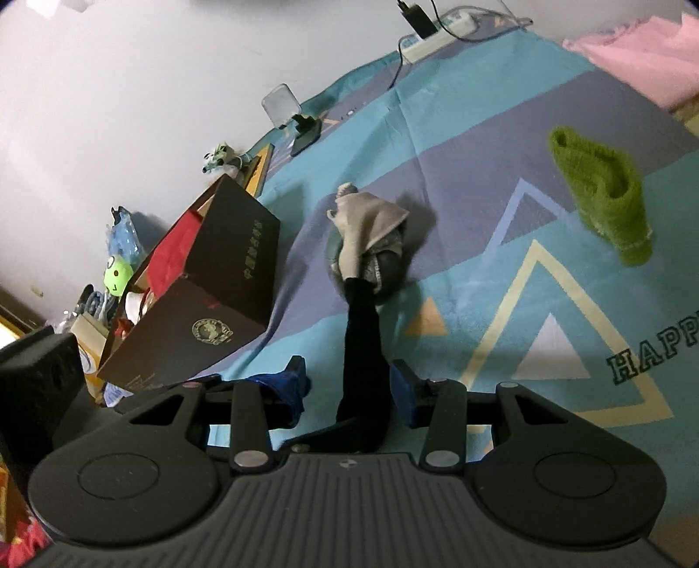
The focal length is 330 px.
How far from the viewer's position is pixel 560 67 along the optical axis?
0.247 metres

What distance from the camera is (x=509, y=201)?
0.216m

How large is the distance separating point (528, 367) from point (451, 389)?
3.46 inches

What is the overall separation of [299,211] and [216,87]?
1.481ft

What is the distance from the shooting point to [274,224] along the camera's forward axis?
43.1cm

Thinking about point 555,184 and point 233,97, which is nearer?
point 555,184

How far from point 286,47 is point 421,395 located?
702 millimetres

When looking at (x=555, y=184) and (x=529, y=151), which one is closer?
(x=555, y=184)

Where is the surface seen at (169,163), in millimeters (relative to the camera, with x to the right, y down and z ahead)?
(-488, -333, 733)

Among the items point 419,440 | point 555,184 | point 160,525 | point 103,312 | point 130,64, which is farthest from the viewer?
point 103,312

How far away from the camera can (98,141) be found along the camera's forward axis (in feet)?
2.091

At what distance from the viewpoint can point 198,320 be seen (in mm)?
297

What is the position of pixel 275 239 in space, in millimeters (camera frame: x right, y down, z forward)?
(-98, -62, 415)

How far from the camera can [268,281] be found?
0.358 meters

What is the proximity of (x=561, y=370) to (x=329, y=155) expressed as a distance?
0.431 m

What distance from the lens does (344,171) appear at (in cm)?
39.5

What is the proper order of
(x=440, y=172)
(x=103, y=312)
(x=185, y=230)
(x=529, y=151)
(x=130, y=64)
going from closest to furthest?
(x=529, y=151), (x=440, y=172), (x=185, y=230), (x=130, y=64), (x=103, y=312)

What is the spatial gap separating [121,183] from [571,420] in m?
1.071

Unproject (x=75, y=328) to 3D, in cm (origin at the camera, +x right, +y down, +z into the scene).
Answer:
(-82.6, 12.7, 71.0)

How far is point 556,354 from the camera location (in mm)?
144

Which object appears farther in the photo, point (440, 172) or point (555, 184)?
point (440, 172)

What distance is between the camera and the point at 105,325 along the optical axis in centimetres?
86.1

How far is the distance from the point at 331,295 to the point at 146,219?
2.926 ft
